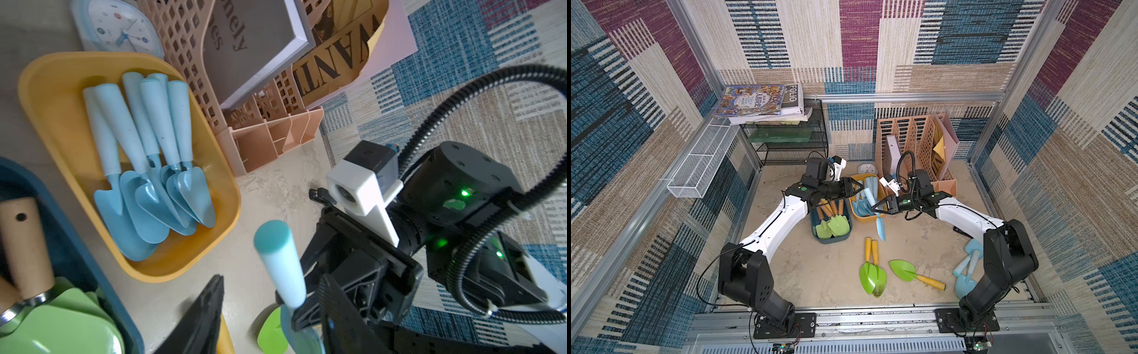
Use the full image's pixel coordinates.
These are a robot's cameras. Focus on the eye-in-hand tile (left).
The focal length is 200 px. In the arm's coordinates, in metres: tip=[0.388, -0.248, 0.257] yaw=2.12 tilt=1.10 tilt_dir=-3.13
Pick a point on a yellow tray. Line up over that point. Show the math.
Yellow tray: at (55, 101)
Where the gripper would land: (158, 272)
Offset right in the image: about -0.123 m
Offset up in the image: about 0.156 m
Image right, in the arm's axes = (cos(yaw), sin(yaw)) = (cos(2.12), sin(2.12)) = (-0.522, 0.853)
Image up, in the arm's axes = (-sin(yaw), cos(yaw)) = (-0.853, -0.522)
Move = offset right * image right + offset up * image up = -0.123 * (-0.522, 0.853) + 0.156 * (-0.853, -0.522) = (-0.069, -0.186) m
New position = tip + move = (0.388, -0.248) + (-0.069, -0.186) = (0.319, -0.434) m
Distance to move = sqrt((-0.069)^2 + (-0.186)^2) = 0.198 m
Lined up before the move (within 0.02 m)? 0.198 >= 0.02, so no
